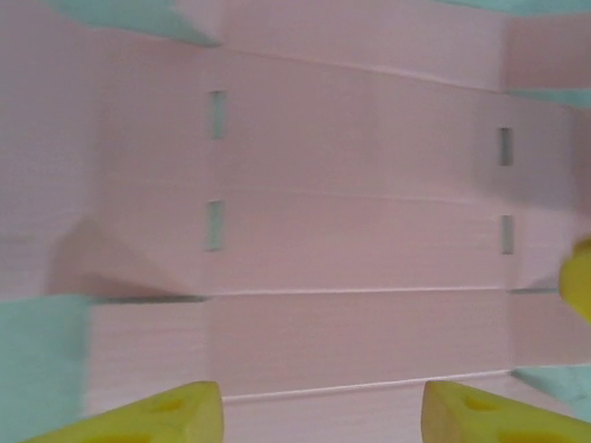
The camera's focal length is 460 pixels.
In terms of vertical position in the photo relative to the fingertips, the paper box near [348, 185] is further up.
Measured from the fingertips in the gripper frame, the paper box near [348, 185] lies 0.5 inches to the right, 0.1 inches up and 4.9 inches forward.
